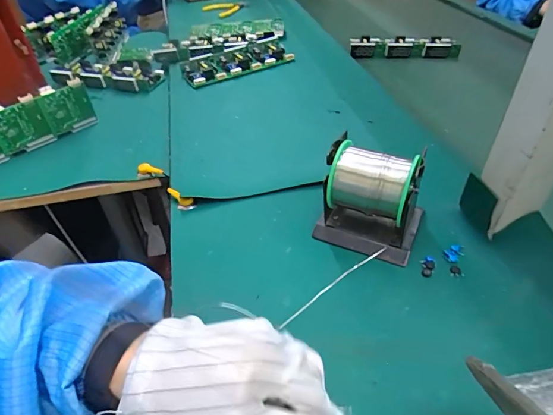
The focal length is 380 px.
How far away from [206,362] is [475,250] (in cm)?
26.5

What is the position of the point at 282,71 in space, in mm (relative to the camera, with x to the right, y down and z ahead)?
(10, -250, 702)

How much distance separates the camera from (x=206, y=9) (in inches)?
39.67

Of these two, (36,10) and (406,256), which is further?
(36,10)

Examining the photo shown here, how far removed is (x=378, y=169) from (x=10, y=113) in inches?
20.20

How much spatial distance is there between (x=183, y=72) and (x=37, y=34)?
1.233 feet

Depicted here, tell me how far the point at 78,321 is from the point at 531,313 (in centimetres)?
32.4

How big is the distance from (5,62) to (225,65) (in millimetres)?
358

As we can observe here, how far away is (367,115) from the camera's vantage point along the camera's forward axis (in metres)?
0.55

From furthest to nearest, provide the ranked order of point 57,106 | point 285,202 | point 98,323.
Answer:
point 57,106, point 285,202, point 98,323

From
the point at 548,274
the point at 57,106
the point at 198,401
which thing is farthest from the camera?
the point at 57,106

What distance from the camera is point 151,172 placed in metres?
0.52

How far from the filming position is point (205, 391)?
0.699ft

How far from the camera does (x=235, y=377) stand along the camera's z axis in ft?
0.71

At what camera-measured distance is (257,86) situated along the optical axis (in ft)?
2.20

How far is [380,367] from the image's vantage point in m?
0.29

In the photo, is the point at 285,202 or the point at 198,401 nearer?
the point at 198,401

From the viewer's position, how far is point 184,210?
1.435 ft

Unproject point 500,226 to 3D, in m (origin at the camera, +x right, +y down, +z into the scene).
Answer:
(0.199, 0.017, 0.340)

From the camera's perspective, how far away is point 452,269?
1.136 ft

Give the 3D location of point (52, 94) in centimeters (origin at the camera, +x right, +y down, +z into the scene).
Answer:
(-33.3, -16.8, 57.0)

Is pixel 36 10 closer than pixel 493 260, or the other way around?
pixel 493 260

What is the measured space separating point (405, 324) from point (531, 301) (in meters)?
0.10
